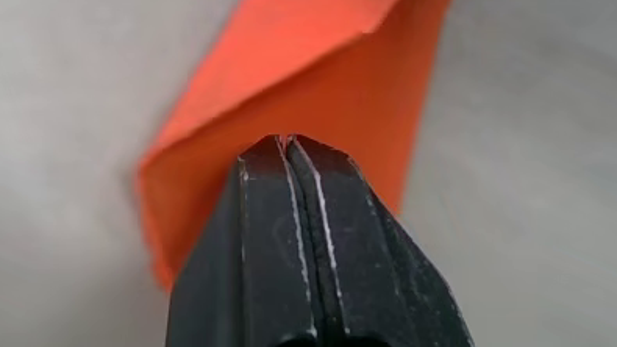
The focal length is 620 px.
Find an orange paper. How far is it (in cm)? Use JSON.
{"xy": [322, 55], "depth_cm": 11.5}
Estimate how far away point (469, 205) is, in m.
0.107
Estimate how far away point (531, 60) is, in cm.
13.3
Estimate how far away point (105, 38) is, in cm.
11.5
